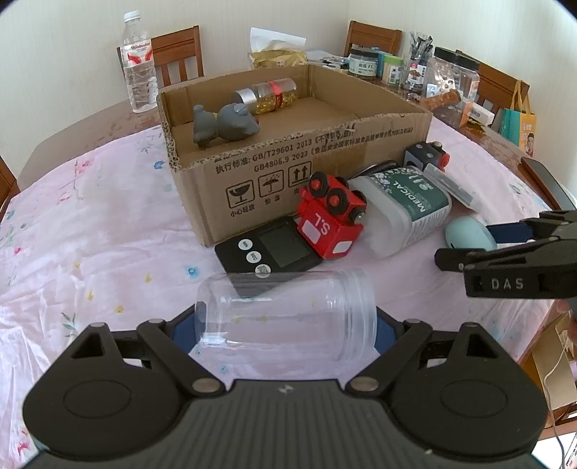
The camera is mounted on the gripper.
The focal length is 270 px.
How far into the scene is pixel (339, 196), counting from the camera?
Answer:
about 173 millimetres
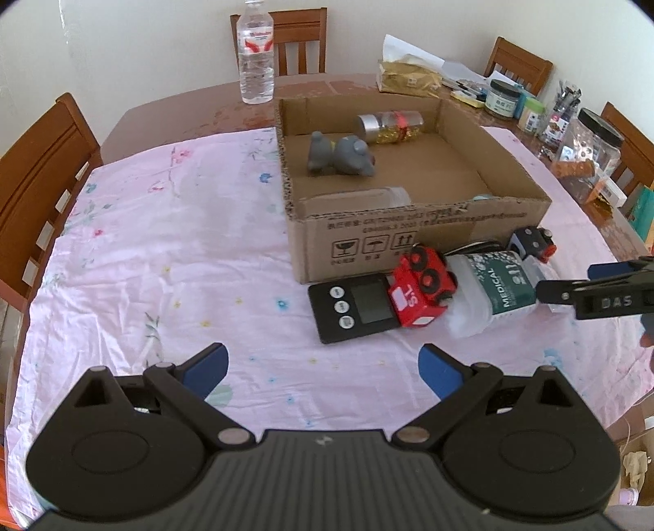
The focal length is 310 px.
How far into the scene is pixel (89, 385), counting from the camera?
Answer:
about 69 millimetres
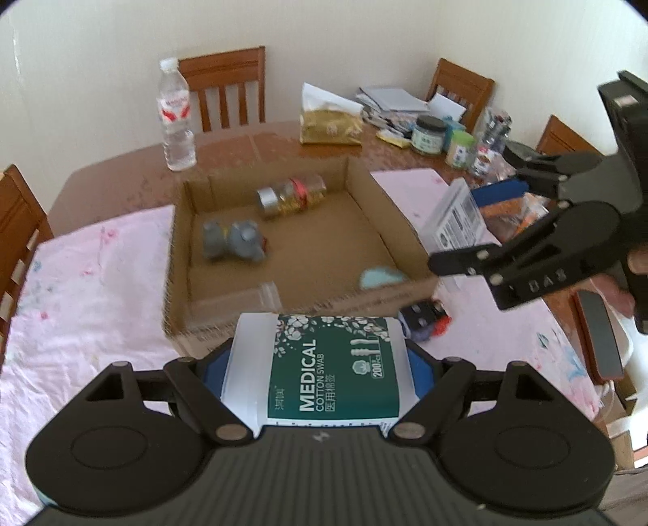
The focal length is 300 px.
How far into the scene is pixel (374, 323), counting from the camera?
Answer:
about 135 millimetres
